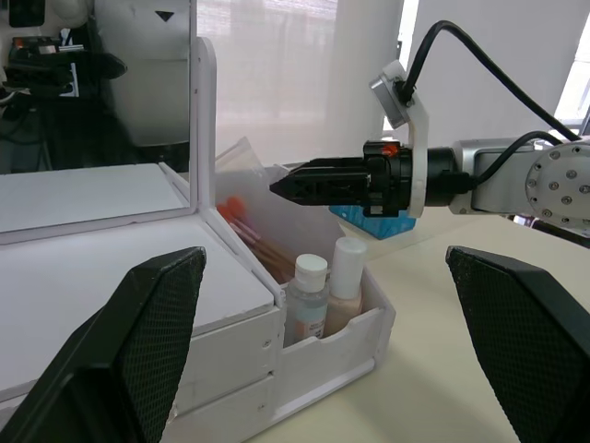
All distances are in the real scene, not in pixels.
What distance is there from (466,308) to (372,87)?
0.676 ft

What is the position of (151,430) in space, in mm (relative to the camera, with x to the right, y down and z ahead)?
(-26, 39, 66)

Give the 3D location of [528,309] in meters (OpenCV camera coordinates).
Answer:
(0.045, 0.018, 0.069)

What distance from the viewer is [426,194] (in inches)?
10.74

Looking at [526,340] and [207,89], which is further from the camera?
[207,89]

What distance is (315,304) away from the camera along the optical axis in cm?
26.6

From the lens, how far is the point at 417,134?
0.260 metres

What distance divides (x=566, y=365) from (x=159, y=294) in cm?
7.3

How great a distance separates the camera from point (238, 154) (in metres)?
0.348

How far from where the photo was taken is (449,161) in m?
0.269

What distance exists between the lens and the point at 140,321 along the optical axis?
0.064 meters

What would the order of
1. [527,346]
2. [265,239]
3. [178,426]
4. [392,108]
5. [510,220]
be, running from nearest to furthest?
[527,346] → [178,426] → [392,108] → [265,239] → [510,220]

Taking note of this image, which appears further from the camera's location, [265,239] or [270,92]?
[270,92]

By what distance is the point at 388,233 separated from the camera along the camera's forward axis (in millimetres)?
557

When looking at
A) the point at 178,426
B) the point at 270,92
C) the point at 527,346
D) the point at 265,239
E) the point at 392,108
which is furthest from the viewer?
the point at 270,92

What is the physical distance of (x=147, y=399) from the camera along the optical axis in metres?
0.065

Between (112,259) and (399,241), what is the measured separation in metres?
0.429

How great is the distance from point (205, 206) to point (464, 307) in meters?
0.223

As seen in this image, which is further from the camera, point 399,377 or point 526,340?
point 399,377

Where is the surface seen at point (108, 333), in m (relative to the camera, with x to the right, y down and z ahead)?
(-0.031, 0.020, 0.061)

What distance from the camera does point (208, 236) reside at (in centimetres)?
26.5

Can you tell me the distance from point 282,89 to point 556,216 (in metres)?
0.717

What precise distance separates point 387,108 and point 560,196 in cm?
12.6
